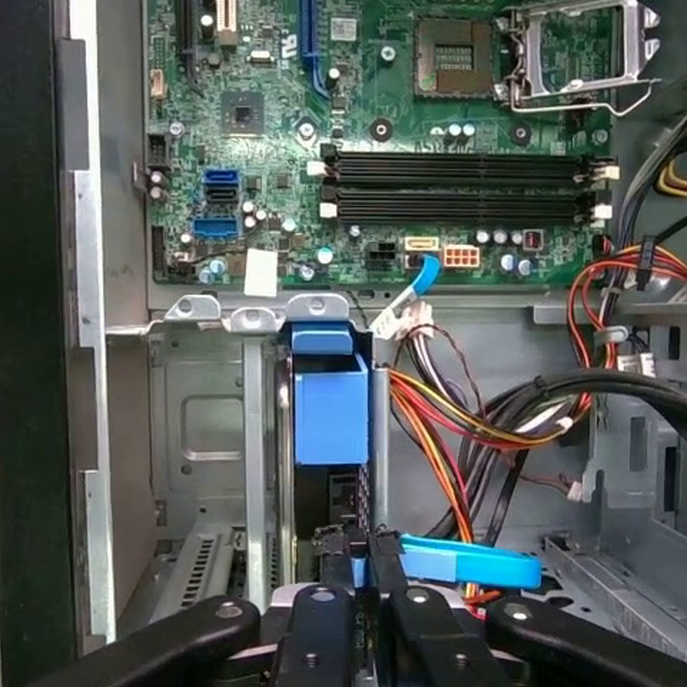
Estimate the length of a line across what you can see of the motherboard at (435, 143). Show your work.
True span ≈ 24.5 cm
Opposite edges: (148, 143), (608, 143)
Span in the image = 608 - 148 = 460 px
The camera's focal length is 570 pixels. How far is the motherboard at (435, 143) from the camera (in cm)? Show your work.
Distance from the camera = focal length * true span / span in the image = 570 * 24.5 / 460 = 30.4 cm
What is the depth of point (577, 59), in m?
0.30
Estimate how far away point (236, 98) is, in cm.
29.2
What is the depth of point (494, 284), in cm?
30.9
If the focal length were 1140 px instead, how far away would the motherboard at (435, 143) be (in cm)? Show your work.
Distance from the camera = focal length * true span / span in the image = 1140 * 24.5 / 460 = 60.7 cm
